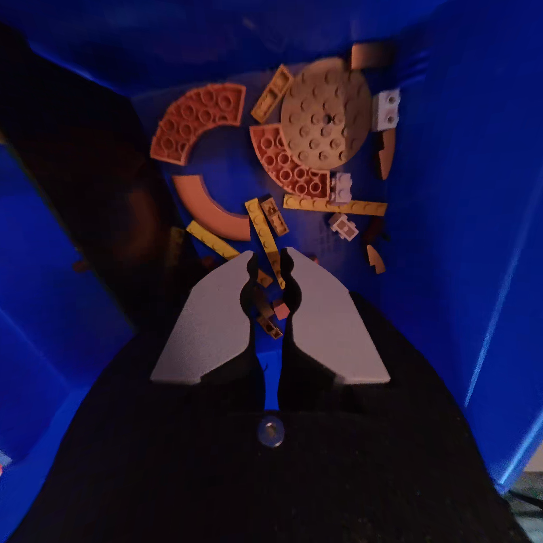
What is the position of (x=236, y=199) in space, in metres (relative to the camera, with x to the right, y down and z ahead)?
(-0.020, -0.043, 0.136)

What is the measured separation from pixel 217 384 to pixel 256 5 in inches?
4.44

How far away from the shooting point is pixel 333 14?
8.0 cm

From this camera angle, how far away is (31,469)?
14.9 centimetres

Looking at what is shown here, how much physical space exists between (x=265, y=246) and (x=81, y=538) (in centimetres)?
12.5

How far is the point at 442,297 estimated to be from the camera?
117 millimetres

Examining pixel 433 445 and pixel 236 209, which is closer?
pixel 433 445

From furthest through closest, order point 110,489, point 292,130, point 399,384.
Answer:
point 292,130 → point 399,384 → point 110,489

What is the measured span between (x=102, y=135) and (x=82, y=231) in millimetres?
42

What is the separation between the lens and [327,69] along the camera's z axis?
110 millimetres

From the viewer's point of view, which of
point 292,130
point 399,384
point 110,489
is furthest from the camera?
point 292,130

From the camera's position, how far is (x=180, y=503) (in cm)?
4.0

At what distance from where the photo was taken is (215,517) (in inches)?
1.53

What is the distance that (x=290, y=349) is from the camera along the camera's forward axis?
7.3cm

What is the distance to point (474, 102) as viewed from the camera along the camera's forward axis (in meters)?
0.08

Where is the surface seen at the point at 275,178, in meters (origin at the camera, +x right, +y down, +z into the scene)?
(0.002, -0.051, 0.126)

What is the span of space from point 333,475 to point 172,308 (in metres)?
0.07

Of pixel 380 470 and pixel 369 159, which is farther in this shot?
pixel 369 159

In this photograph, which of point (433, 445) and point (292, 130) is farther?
point (292, 130)

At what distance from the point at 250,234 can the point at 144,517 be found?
0.413ft

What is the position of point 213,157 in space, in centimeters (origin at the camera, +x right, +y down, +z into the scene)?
(-3.1, -6.2, 12.6)

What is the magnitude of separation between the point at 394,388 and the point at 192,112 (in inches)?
5.38

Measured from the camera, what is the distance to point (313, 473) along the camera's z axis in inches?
1.71
